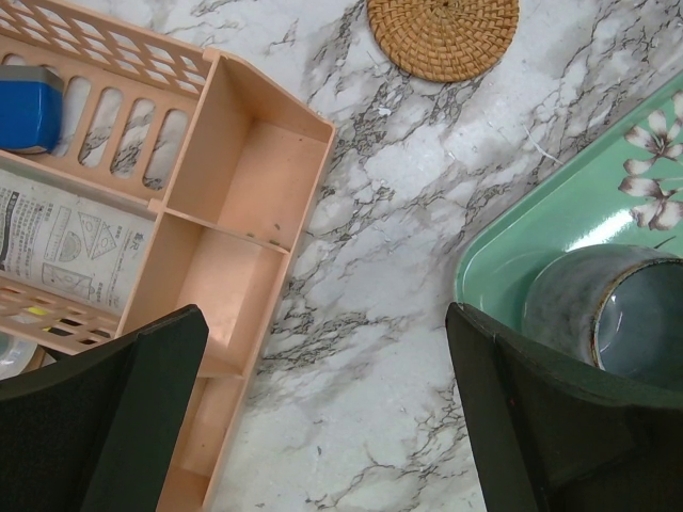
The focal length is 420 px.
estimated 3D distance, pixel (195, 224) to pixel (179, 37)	145mm
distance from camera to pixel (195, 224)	253mm
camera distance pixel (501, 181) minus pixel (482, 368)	182mm
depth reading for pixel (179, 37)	294mm
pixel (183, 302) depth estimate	275mm
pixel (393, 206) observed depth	294mm
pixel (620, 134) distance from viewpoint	294mm
